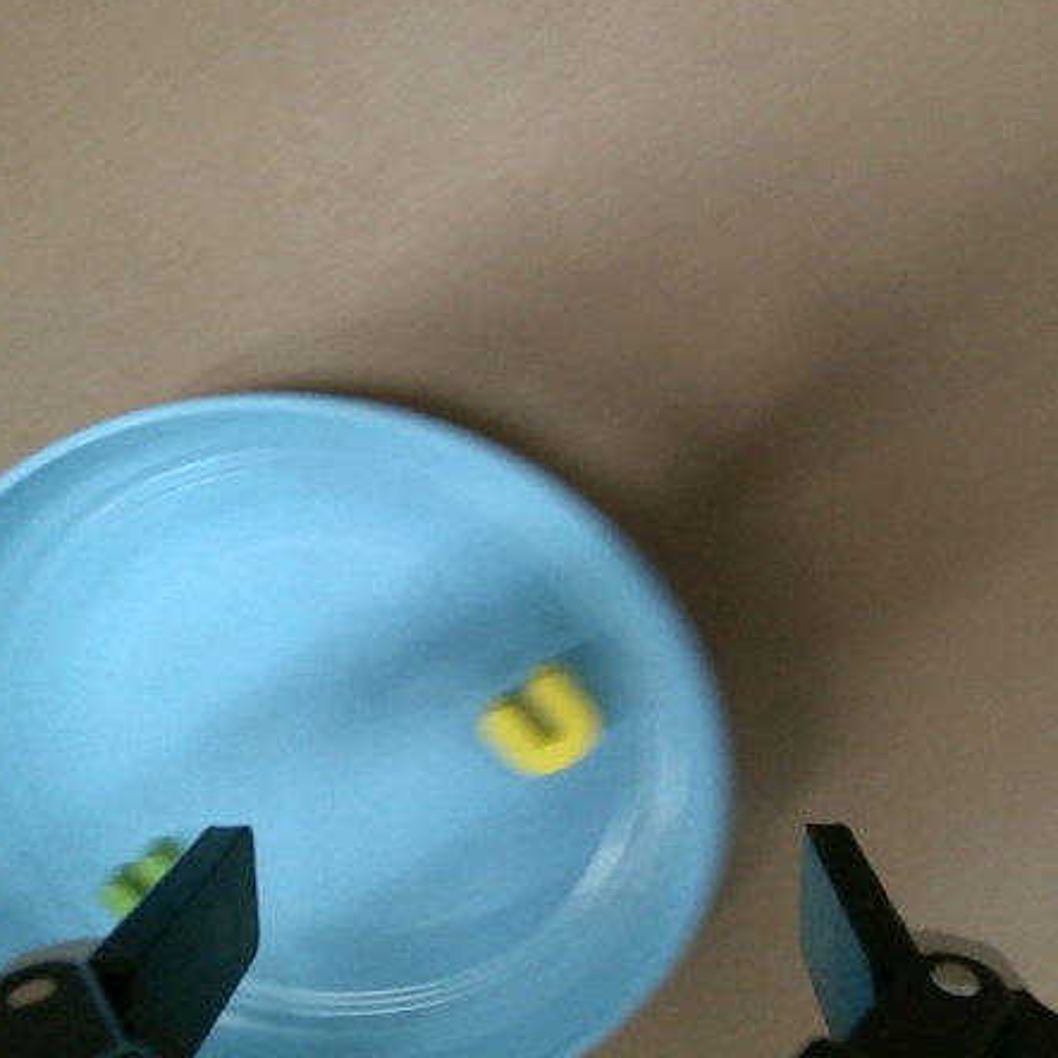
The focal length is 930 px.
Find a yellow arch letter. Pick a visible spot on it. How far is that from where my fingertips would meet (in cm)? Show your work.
Where the fingertips would meet: at (532, 845), depth ≈ 16.4 cm
Yellow arch letter: at (540, 722), depth ≈ 22.8 cm
Forward = object depth - fingertip depth = 22.8 - 16.4 = 6.4 cm
Right of the fingertips ≈ -0.2 cm
Down from the fingertips ≈ -0.6 cm
Straight-line distance = √(forward² + right² + down²) = √(6.4² + (-0.2)² + (-0.6)²) = 6.4 cm
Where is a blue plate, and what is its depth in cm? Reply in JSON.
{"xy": [180, 605], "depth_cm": 22.5}
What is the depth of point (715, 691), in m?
0.240
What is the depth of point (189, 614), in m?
0.226
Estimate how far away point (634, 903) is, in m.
0.234
